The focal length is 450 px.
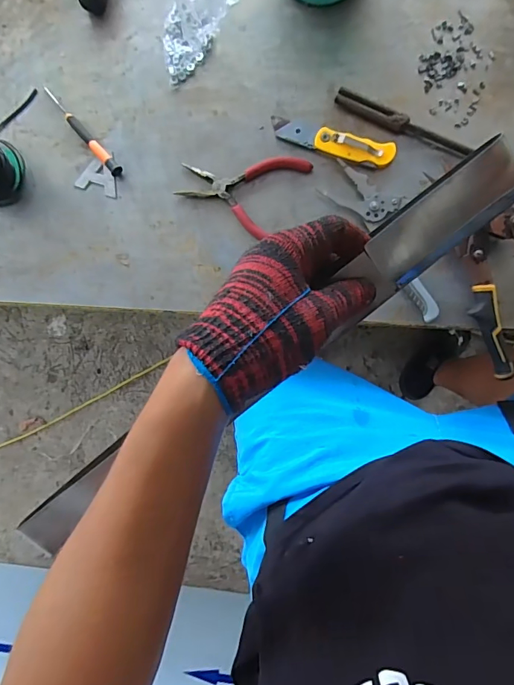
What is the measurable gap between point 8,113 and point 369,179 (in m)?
0.453

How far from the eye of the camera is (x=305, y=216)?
52.0 cm

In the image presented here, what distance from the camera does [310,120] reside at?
1.690 feet

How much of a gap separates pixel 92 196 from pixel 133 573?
0.441 meters

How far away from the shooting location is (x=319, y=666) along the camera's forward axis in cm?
26.3

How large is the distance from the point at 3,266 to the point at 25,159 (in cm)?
13.5

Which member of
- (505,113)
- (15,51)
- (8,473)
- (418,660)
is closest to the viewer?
(418,660)

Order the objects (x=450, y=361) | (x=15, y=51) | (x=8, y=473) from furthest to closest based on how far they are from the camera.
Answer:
(x=8, y=473) > (x=450, y=361) > (x=15, y=51)

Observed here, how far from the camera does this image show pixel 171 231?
53.4 centimetres

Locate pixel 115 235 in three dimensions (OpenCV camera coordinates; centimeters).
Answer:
(-17.1, -12.9, 53.8)

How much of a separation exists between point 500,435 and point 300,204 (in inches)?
13.83

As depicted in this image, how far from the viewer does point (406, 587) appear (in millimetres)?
309

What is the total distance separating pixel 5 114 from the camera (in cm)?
55.6

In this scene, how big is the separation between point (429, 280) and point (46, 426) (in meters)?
1.210

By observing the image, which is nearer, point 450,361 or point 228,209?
point 228,209

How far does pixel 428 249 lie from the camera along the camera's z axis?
11.70 inches

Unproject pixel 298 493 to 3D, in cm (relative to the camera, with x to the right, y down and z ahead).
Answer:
(4.2, 15.4, 45.4)

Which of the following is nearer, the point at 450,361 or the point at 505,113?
the point at 505,113

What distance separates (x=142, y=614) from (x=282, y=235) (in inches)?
9.52

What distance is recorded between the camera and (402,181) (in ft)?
1.651

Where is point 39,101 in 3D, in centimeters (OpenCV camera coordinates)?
(-26.7, -29.7, 54.7)

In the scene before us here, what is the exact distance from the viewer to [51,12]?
55.8 cm

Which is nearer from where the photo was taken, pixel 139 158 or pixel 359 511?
pixel 359 511
